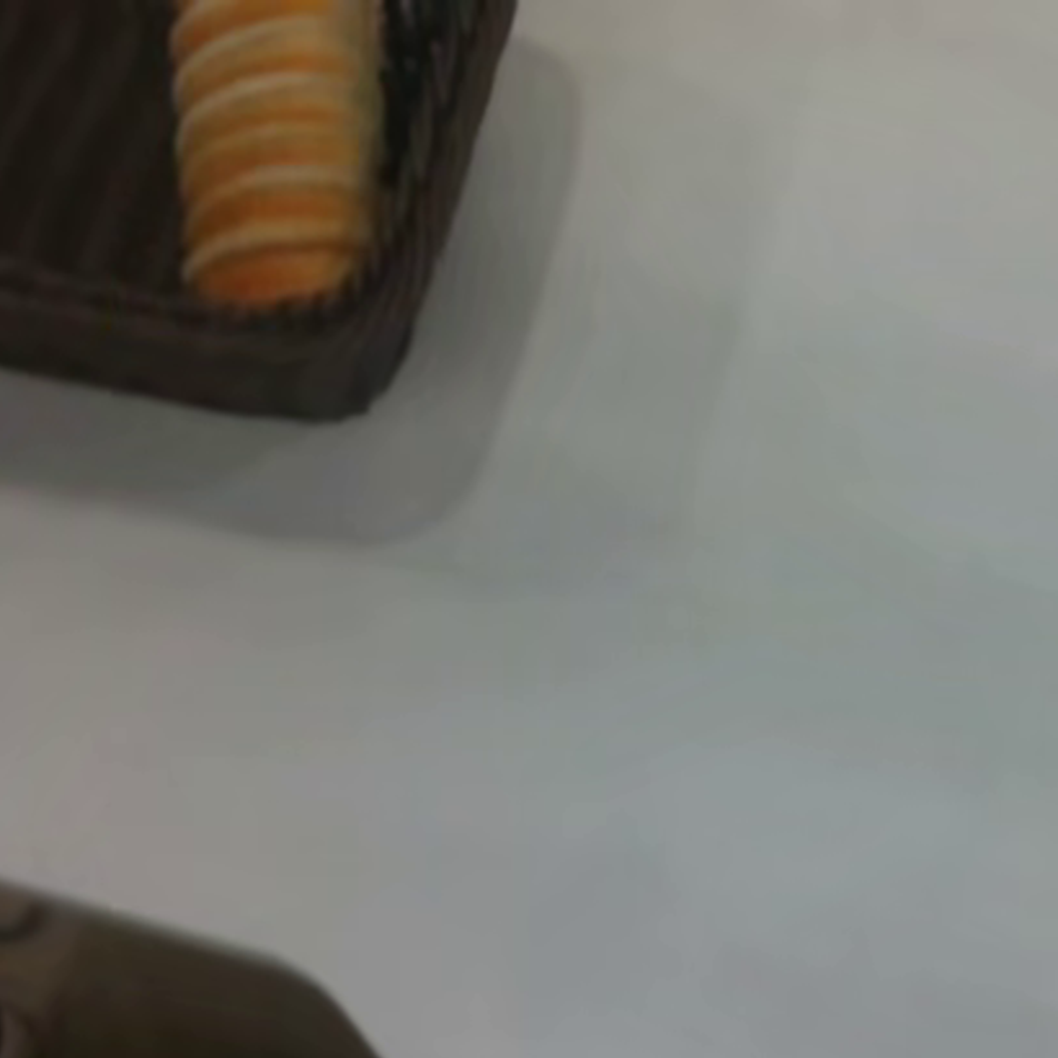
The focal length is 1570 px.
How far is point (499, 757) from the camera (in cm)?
43.9
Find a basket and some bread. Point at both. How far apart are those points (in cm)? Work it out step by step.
Basket: at (230, 347), depth ≈ 38.8 cm
Bread: at (269, 130), depth ≈ 44.0 cm
Offset in the image plane ≈ 7.0 cm
Depth offset = 44.0 - 38.8 = 5.2 cm
Straight-line distance = sqrt(offset in the image plane^2 + depth offset^2) = sqrt(7.0^2 + 5.2^2) = 8.7 cm
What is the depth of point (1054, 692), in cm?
45.2
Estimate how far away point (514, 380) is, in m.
0.489
